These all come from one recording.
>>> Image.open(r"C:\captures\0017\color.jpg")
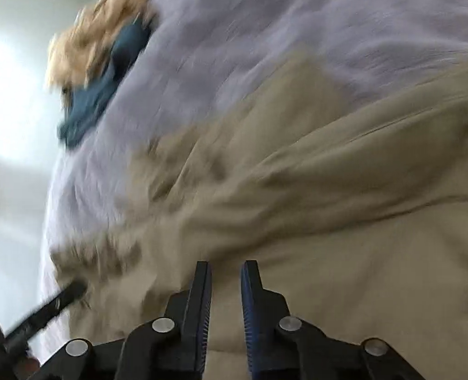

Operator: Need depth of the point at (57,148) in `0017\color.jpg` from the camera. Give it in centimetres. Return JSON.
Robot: {"value_cm": 158}
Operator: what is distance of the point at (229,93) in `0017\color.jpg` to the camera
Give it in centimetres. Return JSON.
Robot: {"value_cm": 35}
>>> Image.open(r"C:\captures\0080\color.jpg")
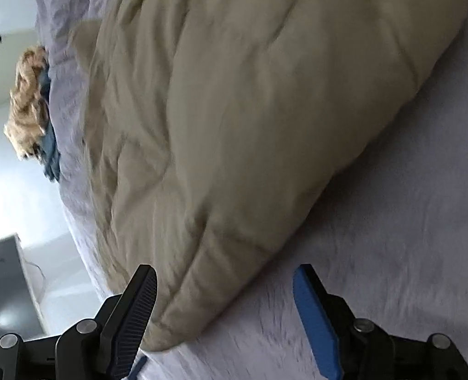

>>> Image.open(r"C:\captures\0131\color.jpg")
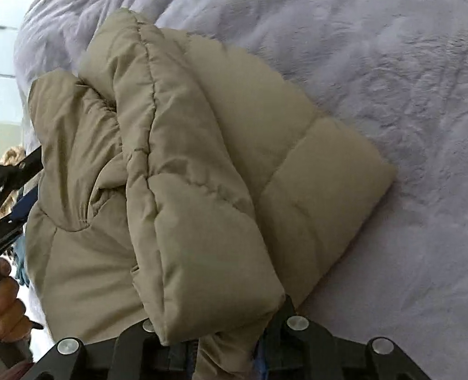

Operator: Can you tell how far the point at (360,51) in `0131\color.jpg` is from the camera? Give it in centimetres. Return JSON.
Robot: {"value_cm": 13}
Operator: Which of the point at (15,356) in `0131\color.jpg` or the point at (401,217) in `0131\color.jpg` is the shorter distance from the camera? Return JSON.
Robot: {"value": "point at (401,217) in `0131\\color.jpg`"}
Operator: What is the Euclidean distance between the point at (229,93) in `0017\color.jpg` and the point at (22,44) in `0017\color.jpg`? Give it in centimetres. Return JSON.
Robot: {"value_cm": 224}
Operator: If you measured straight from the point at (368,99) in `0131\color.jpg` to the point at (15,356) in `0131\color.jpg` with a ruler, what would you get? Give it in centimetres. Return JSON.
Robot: {"value_cm": 29}
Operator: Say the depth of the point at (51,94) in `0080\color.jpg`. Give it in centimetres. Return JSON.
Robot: {"value_cm": 53}
